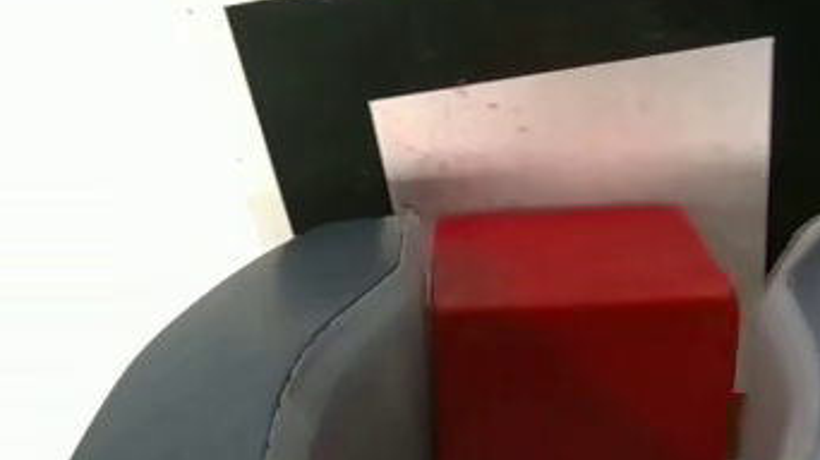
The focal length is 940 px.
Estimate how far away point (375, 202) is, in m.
0.157
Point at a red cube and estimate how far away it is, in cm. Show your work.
Pixel: (581, 324)
Edge pixels: (432, 377), (732, 377)
Span in pixels = 732 - 432 = 300 px
Actual span ≈ 3.9 cm
Depth = focal length * actual span / span in pixels = 940 * 3.9 / 300 = 12.2 cm
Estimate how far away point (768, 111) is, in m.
0.145
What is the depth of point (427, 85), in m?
0.145
